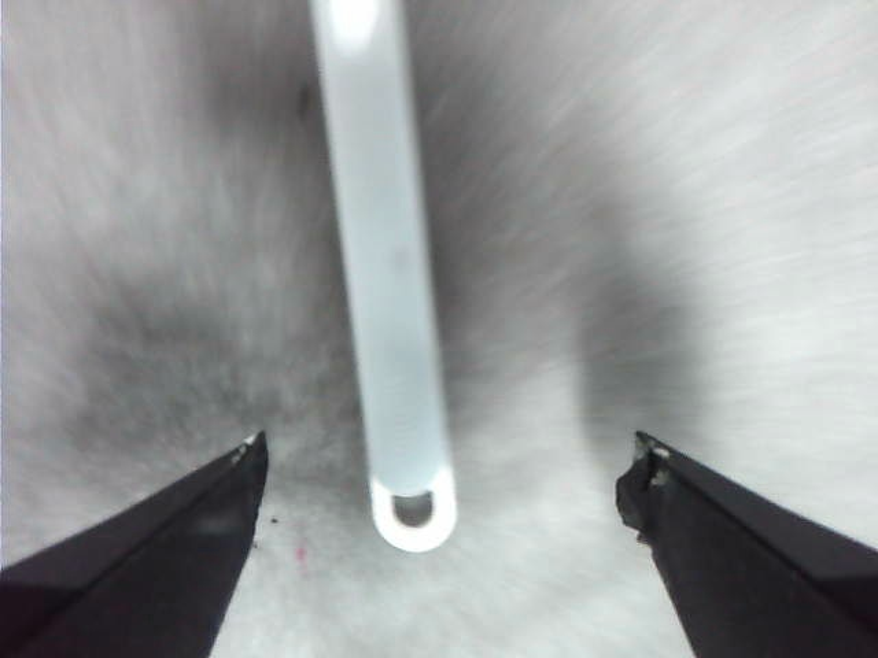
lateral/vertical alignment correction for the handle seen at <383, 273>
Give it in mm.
16 mm left and 30 mm up, roughly.

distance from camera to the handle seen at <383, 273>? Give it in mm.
156 mm.

